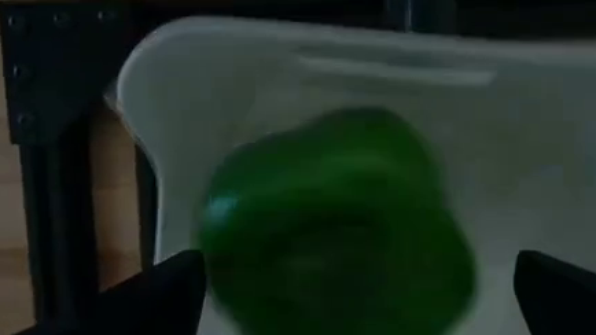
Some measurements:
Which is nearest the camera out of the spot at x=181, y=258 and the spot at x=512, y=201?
The spot at x=181, y=258

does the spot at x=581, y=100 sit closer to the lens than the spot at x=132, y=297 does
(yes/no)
No

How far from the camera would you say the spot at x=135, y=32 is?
20.3 cm

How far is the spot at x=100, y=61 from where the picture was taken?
20.7 cm

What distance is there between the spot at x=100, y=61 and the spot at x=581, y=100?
20.5 cm

